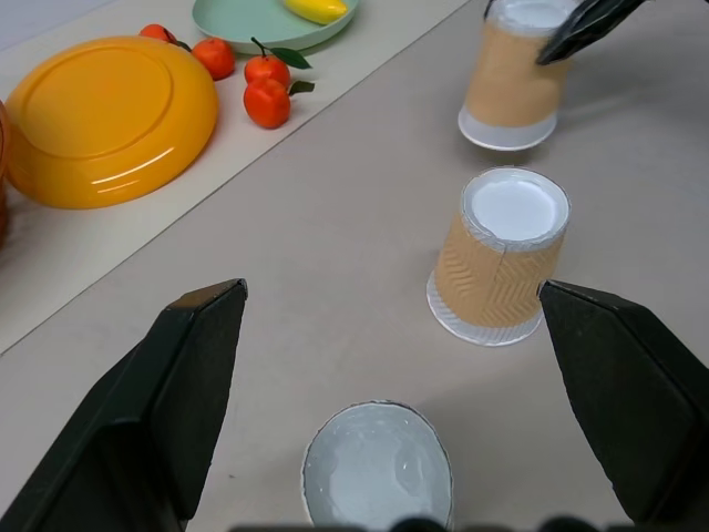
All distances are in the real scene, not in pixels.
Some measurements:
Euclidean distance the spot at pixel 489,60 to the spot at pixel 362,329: 193 millimetres
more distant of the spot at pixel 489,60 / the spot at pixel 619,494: The spot at pixel 489,60
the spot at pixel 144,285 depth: 297 millimetres
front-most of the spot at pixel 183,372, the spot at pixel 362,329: The spot at pixel 183,372
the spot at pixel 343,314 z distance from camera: 274 millimetres
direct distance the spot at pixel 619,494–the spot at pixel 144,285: 294 millimetres
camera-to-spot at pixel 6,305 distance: 295 millimetres
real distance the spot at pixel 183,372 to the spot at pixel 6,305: 311 millimetres
